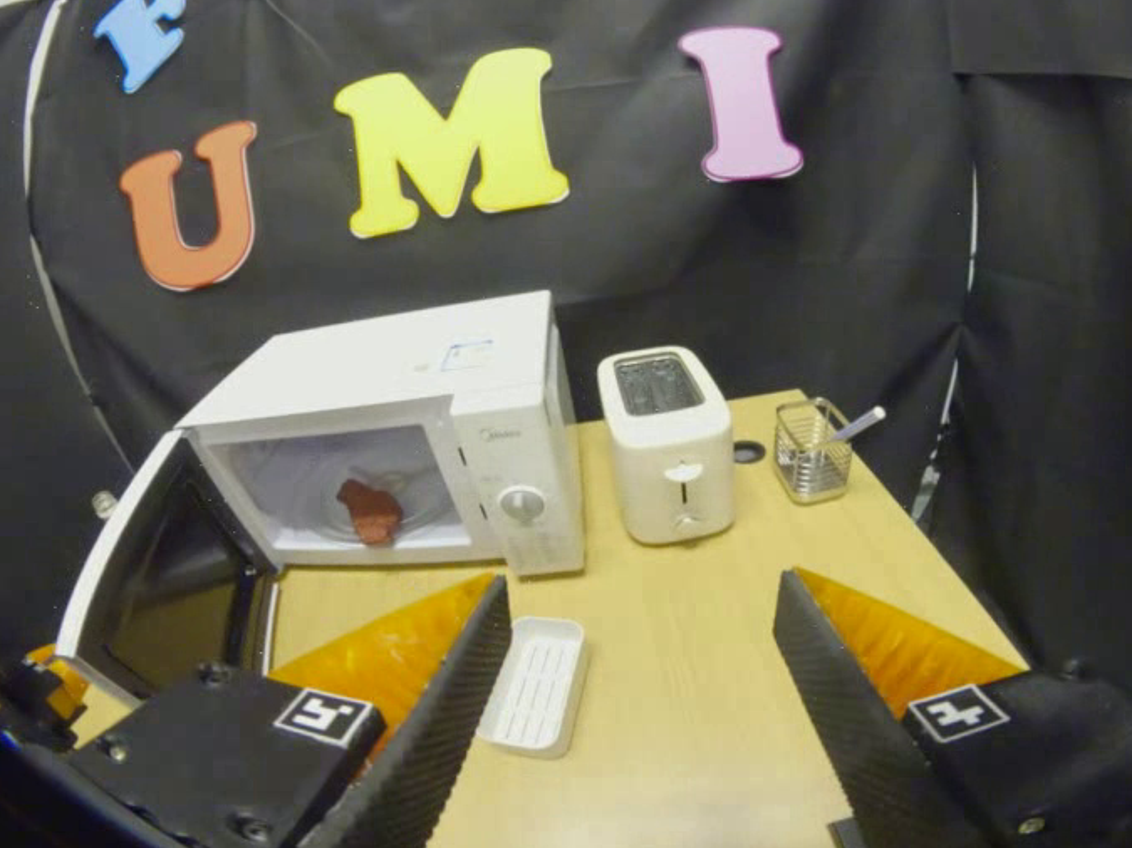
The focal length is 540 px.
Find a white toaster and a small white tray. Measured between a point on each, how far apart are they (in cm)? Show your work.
White toaster: at (671, 426), depth ≈ 53.3 cm
Small white tray: at (529, 711), depth ≈ 36.7 cm
Difference across the image ≈ 29.8 cm
Depth difference = 53.3 − 36.7 = 16.6 cm
Distance = √(difference across the image² + depth difference²) = √(29.8² + 16.6²) = 34.1 cm
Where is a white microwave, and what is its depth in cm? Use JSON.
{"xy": [410, 401], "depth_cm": 43.4}
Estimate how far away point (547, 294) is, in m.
0.69
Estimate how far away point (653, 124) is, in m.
0.76
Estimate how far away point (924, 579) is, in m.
0.46
